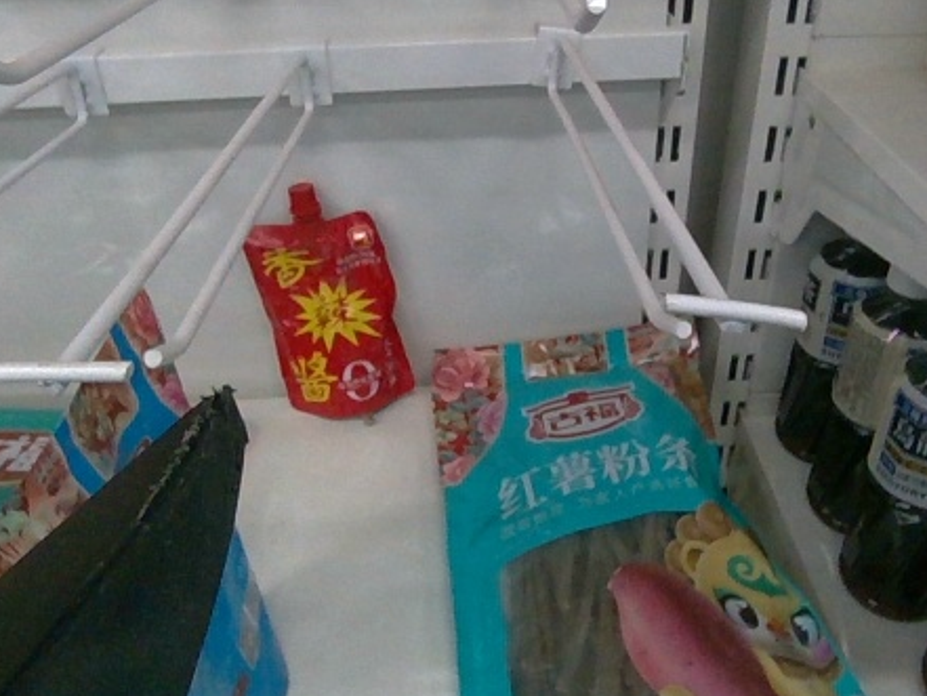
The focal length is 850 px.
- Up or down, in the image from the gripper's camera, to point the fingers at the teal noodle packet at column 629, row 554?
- down
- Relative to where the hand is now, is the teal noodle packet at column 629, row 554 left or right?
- right
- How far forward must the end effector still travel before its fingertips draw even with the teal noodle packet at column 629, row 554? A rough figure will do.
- 232 mm
